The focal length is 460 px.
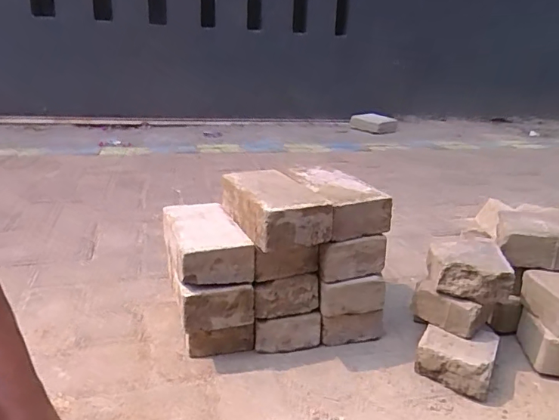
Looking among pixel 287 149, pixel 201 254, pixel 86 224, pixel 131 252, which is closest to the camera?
pixel 201 254

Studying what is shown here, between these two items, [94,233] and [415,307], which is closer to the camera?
[415,307]

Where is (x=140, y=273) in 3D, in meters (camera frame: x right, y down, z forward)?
(-0.283, 0.130, 0.946)

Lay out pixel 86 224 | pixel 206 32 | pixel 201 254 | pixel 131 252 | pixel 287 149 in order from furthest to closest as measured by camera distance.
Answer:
pixel 206 32 > pixel 287 149 > pixel 86 224 > pixel 131 252 > pixel 201 254

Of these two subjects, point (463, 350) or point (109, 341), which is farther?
point (109, 341)

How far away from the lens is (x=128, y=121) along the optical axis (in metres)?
2.31

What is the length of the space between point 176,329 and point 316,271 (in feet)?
0.86

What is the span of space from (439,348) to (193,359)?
0.37m

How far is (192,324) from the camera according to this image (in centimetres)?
67.3

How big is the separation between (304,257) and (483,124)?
2121 mm

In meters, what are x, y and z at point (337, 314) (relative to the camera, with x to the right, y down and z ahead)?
(0.091, 0.165, 0.735)

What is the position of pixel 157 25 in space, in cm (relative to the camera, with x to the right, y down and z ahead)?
(-69.8, -105.6, 265.9)

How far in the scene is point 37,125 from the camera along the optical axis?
2176 mm

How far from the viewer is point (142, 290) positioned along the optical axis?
895 millimetres

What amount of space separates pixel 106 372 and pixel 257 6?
2.31 meters

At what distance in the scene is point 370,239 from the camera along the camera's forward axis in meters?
0.71

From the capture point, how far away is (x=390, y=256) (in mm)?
1071

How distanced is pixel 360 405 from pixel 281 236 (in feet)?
0.86

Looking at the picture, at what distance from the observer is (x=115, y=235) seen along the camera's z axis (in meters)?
1.13

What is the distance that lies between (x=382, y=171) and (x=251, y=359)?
3.856 feet

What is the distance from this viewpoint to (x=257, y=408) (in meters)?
0.63

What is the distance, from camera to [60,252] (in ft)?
3.39

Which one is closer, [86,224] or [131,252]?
[131,252]
